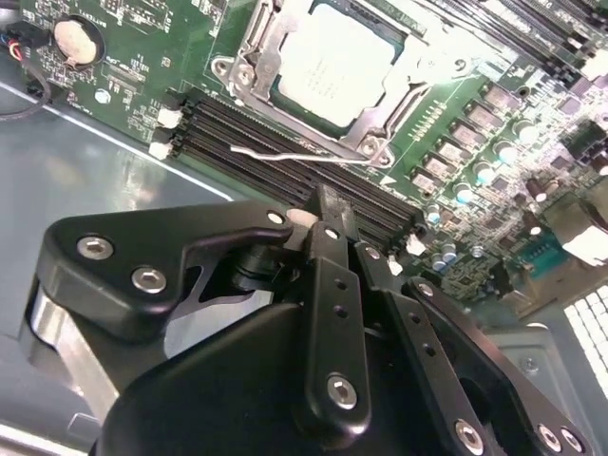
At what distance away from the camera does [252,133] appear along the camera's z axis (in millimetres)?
200

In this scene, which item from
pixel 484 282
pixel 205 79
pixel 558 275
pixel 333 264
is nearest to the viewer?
pixel 333 264

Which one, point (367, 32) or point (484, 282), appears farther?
point (484, 282)

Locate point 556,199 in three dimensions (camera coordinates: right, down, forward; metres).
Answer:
(0.136, -0.014, 0.200)

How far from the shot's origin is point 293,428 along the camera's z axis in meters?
0.06

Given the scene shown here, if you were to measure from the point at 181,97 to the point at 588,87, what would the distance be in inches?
6.87

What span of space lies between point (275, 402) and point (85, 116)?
0.21 meters

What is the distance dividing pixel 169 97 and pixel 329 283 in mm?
133

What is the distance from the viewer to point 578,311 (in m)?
0.19

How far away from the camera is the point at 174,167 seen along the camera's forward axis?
0.22 meters

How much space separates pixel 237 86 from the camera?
0.18m

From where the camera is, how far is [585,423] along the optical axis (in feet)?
0.53

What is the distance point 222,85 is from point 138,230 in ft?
0.42

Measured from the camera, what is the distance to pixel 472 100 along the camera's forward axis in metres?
0.17

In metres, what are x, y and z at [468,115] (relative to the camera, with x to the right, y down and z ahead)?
(0.077, -0.051, 0.173)

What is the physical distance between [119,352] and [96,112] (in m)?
0.18

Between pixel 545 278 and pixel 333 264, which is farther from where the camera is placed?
pixel 545 278

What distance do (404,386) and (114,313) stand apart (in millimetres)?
60

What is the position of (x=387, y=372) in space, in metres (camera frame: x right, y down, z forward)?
(0.019, 0.033, 0.084)

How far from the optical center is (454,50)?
162 millimetres

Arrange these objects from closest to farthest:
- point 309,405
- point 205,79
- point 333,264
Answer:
point 309,405
point 333,264
point 205,79

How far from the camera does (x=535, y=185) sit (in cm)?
19.2

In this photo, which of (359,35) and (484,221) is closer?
(359,35)
